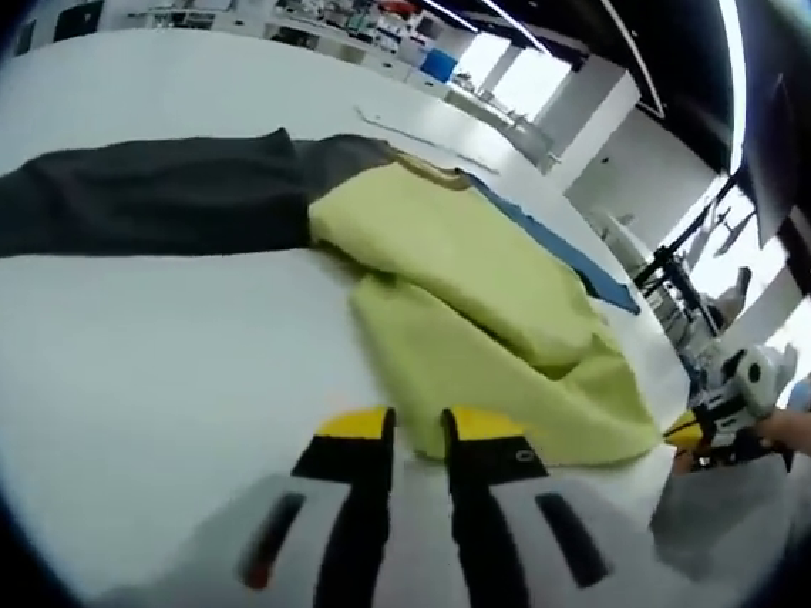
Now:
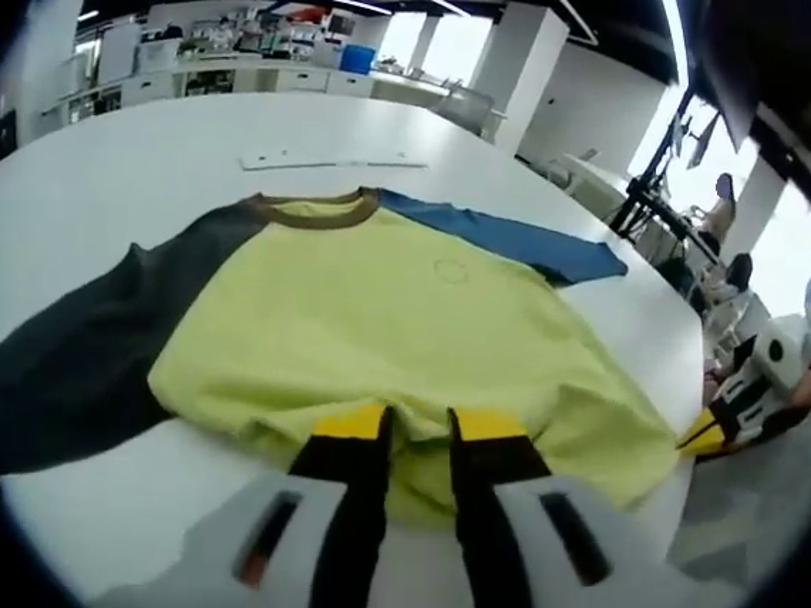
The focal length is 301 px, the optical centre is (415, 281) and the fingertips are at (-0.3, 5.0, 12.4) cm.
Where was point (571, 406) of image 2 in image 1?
[597, 354]
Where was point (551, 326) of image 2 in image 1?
[583, 311]
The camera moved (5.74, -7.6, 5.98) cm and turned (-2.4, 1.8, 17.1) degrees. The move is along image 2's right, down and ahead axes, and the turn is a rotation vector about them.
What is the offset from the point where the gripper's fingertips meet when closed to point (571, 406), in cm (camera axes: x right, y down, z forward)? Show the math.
In image 1: (597, 354)
Lens distortion: too large to triangulate
Depth ≈ 16.7 cm
Right of the camera ≈ 10.3 cm
Down from the camera ≈ 8.3 cm
Offset = (right, down, depth) − fingertips = (10.3, 8.3, 16.7) − (-0.3, 5.0, 12.4) = (10.6, 3.3, 4.3) cm
Would the fingertips close on that exact spot? no
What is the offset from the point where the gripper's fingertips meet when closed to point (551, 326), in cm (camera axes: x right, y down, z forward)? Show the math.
In image 1: (583, 311)
Lens distortion: too large to triangulate
Depth ≈ 24.8 cm
Right of the camera ≈ 12.2 cm
Down from the camera ≈ 4.0 cm
Offset = (right, down, depth) − fingertips = (12.2, 4.0, 24.8) − (-0.3, 5.0, 12.4) = (12.5, -1.0, 12.4) cm
Would the fingertips close on that exact spot? no
